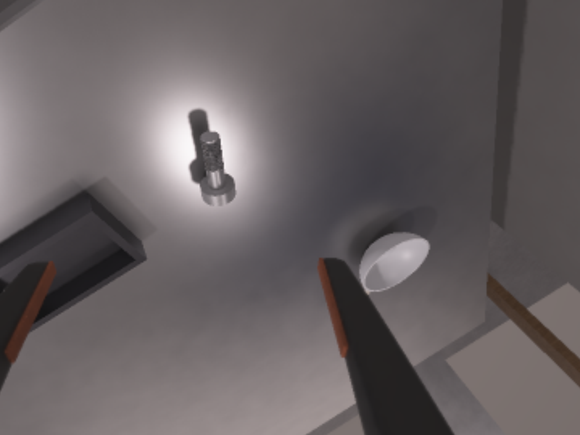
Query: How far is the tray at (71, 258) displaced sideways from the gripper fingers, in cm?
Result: For the tray at (71, 258): 12.6 cm left.
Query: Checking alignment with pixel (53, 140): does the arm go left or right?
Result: Going by the photo, left.
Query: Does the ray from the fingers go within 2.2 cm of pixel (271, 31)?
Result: no
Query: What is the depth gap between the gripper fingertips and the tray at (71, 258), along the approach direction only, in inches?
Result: 7.5 in along the approach axis.
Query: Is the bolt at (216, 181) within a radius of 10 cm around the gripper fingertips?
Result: no
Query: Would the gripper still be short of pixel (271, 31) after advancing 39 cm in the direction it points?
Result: no
